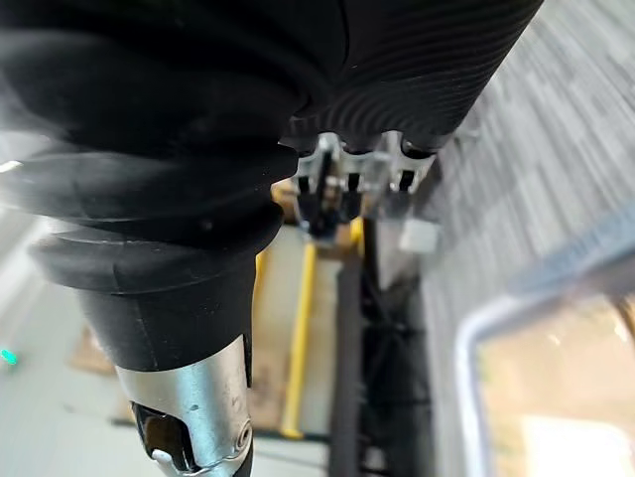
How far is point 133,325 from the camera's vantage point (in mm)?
64

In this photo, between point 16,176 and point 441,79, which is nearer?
point 16,176

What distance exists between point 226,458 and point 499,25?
0.129 meters

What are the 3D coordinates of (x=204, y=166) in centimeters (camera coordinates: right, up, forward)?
(-1.8, 1.4, 5.1)

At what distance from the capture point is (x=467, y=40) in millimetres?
63

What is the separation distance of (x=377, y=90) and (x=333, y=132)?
0.087 feet

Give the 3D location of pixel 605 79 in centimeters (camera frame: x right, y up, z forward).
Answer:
(66.6, 38.6, 65.4)

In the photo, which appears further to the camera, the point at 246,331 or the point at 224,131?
the point at 246,331

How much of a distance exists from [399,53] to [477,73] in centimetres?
2.4

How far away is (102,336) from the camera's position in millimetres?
67

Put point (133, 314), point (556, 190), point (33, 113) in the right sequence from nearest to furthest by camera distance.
1. point (33, 113)
2. point (133, 314)
3. point (556, 190)

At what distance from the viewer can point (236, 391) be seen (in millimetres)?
85

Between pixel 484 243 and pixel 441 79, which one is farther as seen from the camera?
pixel 484 243

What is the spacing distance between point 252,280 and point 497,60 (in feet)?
0.266

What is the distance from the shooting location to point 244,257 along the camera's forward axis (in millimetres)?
63

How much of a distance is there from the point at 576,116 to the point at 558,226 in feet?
0.880

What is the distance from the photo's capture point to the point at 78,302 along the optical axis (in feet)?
0.204

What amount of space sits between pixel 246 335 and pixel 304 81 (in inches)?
2.47

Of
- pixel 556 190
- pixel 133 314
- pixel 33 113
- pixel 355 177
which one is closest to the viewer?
pixel 33 113

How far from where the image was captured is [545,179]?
2.579ft

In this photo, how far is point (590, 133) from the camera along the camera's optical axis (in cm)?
68.1

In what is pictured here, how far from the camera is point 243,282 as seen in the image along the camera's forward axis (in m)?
0.071

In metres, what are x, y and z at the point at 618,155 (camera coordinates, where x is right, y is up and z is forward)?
(0.647, 0.201, 0.614)
